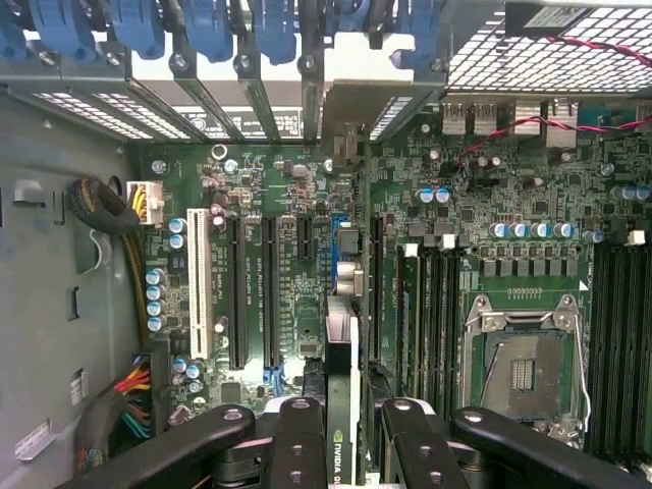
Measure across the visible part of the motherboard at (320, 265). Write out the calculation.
Physical size ≈ 30.9 cm
Edge pixels: (146, 249), (644, 297)
Size in pixels = √((644 - 146)² + (297 - 249)²) = 500 px
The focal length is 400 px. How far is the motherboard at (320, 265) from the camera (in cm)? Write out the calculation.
Distance from the camera = focal length × physical size / size in pixels = 400 × 30.9 / 500 = 24.7 cm
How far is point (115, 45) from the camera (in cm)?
12.3
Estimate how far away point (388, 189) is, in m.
0.24
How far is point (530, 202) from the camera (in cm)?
24.4
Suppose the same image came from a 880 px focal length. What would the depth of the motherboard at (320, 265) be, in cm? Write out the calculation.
Distance from the camera = focal length × physical size / size in pixels = 880 × 30.9 / 500 = 54.4 cm
